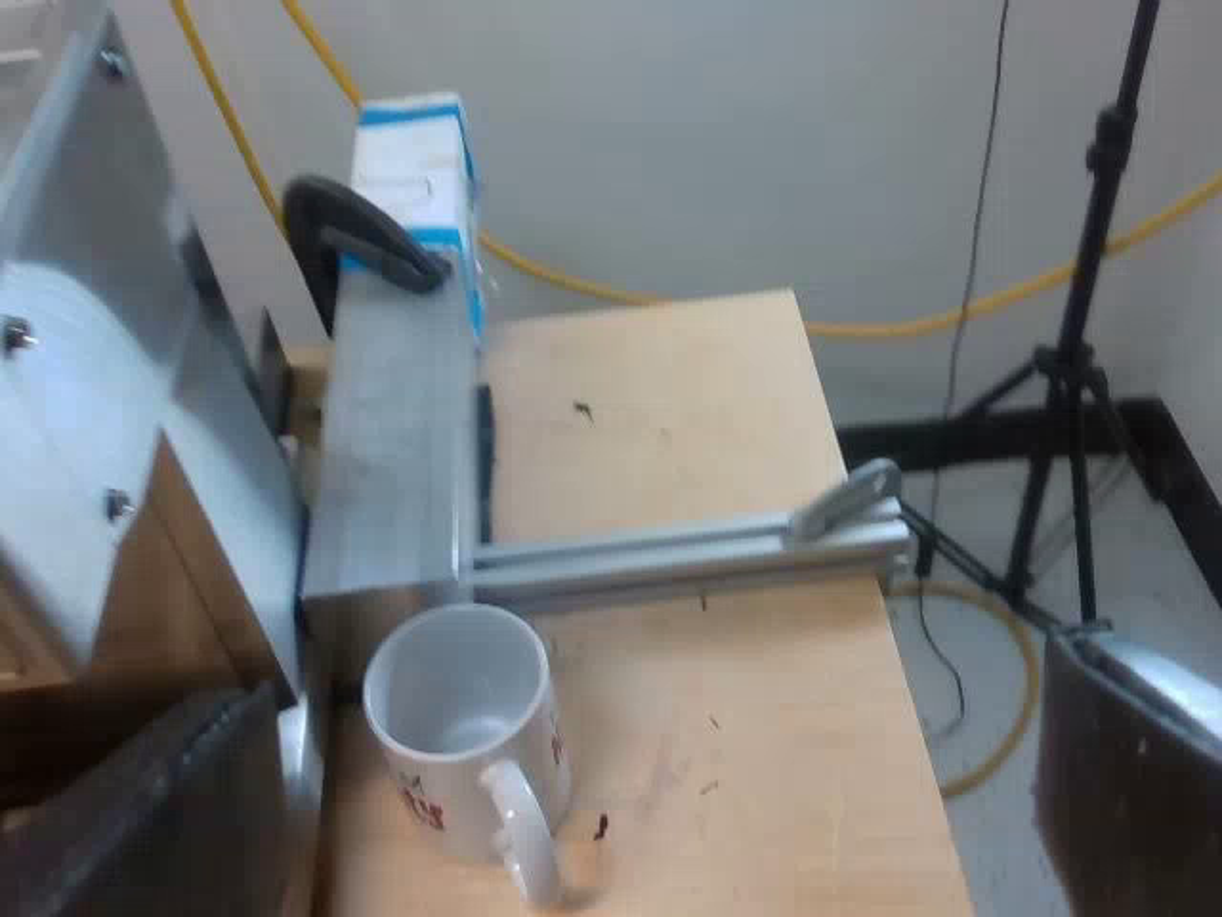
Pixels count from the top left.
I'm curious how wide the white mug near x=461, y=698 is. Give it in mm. ~76 mm
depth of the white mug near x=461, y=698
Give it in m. ~0.567 m
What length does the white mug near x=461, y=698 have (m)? ~0.117 m
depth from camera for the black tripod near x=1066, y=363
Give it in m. ~1.264 m
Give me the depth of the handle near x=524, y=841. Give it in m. ~0.480 m
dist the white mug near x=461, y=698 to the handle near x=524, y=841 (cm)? ~10.4 cm
